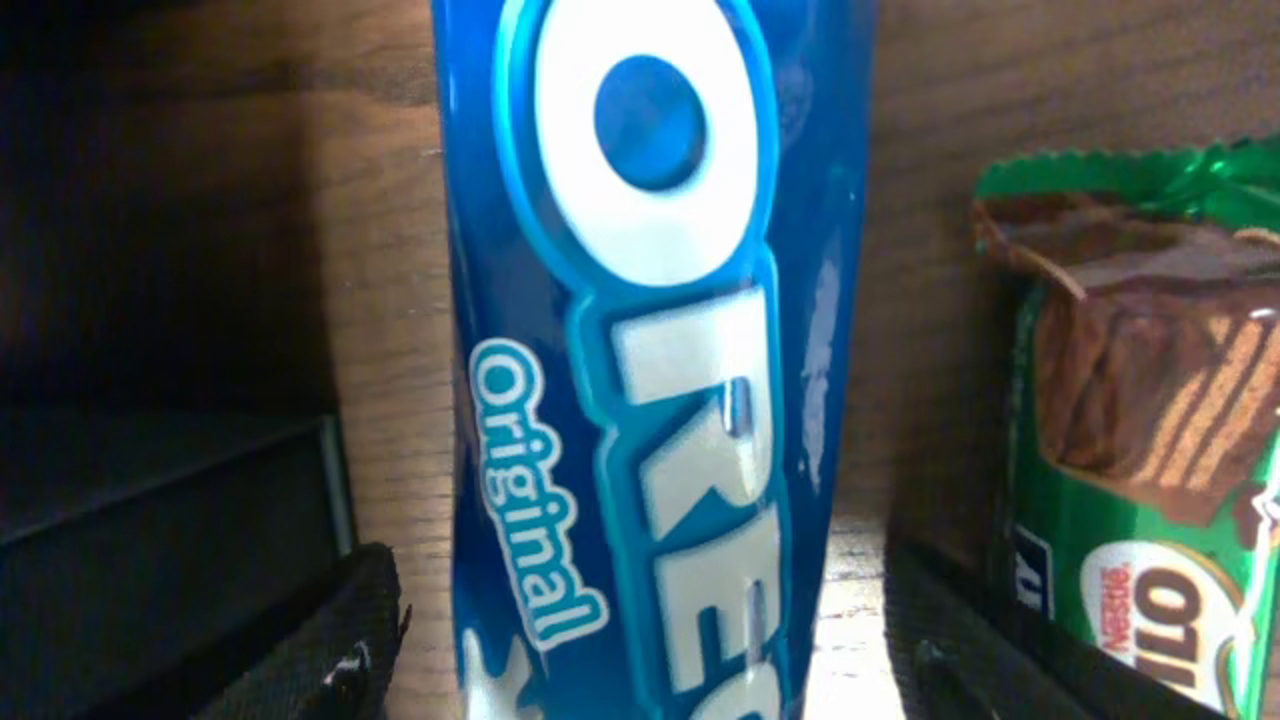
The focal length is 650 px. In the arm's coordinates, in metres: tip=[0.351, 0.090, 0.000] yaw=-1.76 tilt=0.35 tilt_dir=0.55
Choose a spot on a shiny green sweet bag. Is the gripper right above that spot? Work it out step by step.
Shiny green sweet bag: pixel (1135, 553)
Where the gripper would land: (650, 559)
Offset right in the image ≈ 0.056 m
Offset up in the image ≈ 0.020 m
Image right, in the arm's axes = (cos(yaw), sin(yaw)) = (cos(-1.76), sin(-1.76)) = (-0.188, -0.982)
Image up, in the arm's axes = (-sin(yaw), cos(yaw)) = (0.982, -0.188)
Move = offset right × image right + offset up × image up = 0.056 × (-0.188, -0.982) + 0.020 × (0.982, -0.188) = (0.009, -0.059) m
New position = tip + move = (0.351, 0.090) + (0.009, -0.059) = (0.360, 0.031) m
Length of the move = √(0.009² + (-0.059)²) = 0.060 m
Lined up (within 0.02 m)? 0.060 ≥ 0.02, so no
